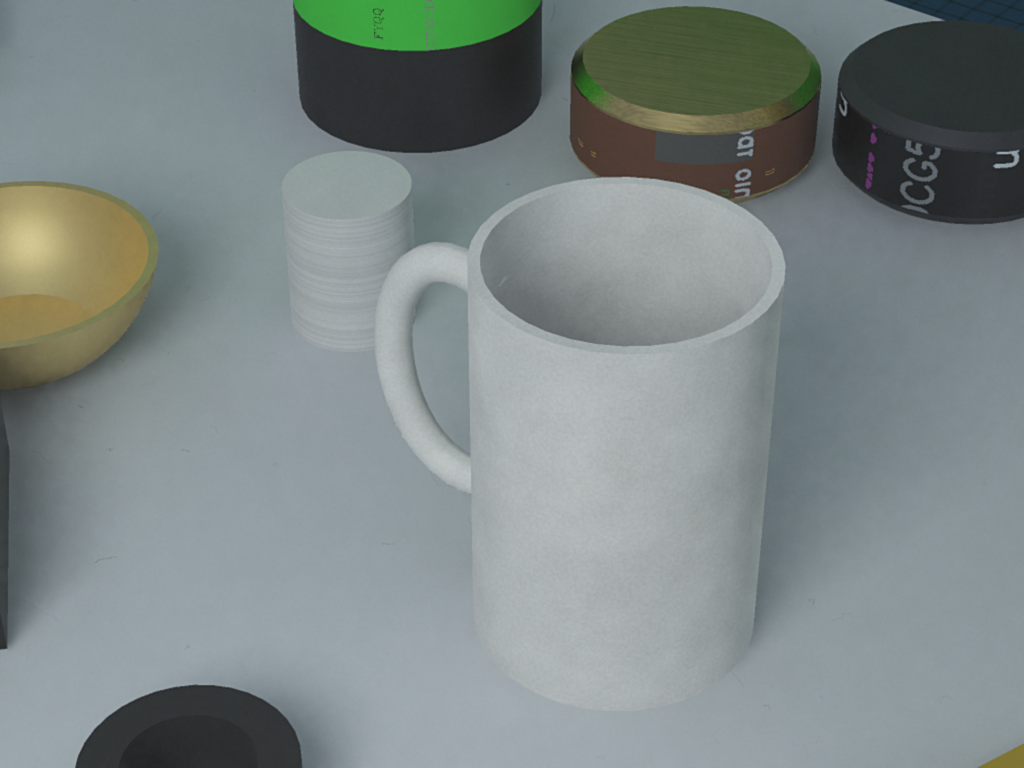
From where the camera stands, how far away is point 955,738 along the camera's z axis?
529 millimetres

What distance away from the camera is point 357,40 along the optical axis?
2.394 ft

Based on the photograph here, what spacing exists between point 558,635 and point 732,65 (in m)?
0.271

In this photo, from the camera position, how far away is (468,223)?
28.16 inches

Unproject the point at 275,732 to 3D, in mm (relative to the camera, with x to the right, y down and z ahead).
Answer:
(-55, 81, 505)

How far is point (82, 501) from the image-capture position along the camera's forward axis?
1.974 ft

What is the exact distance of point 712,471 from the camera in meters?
0.498

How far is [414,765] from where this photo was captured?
20.57 inches

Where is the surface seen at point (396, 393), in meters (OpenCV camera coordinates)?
(-0.030, 0.002, 0.564)

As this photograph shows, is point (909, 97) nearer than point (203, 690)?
No

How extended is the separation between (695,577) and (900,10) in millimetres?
387

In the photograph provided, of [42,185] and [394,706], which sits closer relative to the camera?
[394,706]

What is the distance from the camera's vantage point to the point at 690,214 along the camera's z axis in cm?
52.7

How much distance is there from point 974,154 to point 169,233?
0.263 meters

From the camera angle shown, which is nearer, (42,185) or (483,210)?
(42,185)

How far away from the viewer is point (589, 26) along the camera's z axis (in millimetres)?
826

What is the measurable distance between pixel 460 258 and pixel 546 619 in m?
0.090

